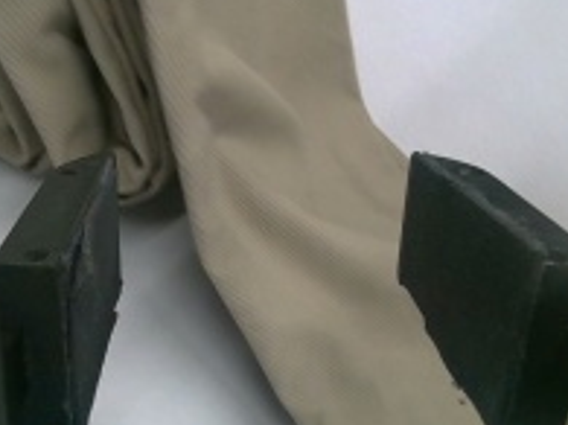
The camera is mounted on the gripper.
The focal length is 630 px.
Operator: Which of pixel [144, 324] and pixel [473, 228] is at the front, depth-wise?
Robot: pixel [473, 228]
Operator: From the camera's point of view, which is nearer: pixel [50, 45] or pixel [176, 164]?
Robot: pixel [50, 45]
Operator: Looking at this photo, what's the depth of the cloth near [266, 181]? [mm] Roughly is fine. Write numbers in words.
Robot: one hundred eighty-three millimetres
Operator: How far from the camera would you say pixel [281, 365] is? [mm] Roughly is fine. Write numbers in words.
Robot: one hundred sixty-nine millimetres
Operator: Which one is more distant from the lens: pixel [68, 80] or pixel [333, 408]?
Robot: pixel [333, 408]
Operator: If you measured straight from the cloth near [266, 181] to pixel [50, 45] with a ruler, what would you get? [mm] Roughly is fine. Write numbers in words.
Robot: seventy-three millimetres
